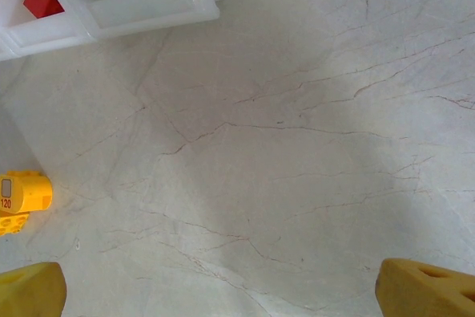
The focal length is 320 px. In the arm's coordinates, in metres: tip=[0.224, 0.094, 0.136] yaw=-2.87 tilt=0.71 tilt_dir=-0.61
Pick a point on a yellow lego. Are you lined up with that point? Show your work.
Yellow lego: pixel (0, 222)
Spot straight below the gripper: (313, 224)
Error right in the image ≈ -0.331 m
Error up in the image ≈ -0.013 m
Image right, in the arm's axes = (cos(yaw), sin(yaw)) = (cos(-2.87), sin(-2.87)) = (-0.963, -0.268)
Image up, in the arm's axes = (-sin(yaw), cos(yaw)) = (0.268, -0.963)
Move = error right × image right + error up × image up = -0.331 × (-0.963, -0.268) + (-0.013) × (0.268, -0.963) = (0.315, 0.101) m
Goal = tip + move = (0.224, 0.094) + (0.315, 0.101) = (0.539, 0.195) m
Length of the move = √(0.315² + 0.101²) = 0.331 m
Lined up (within 0.02 m)? 0.331 ≥ 0.02, so no
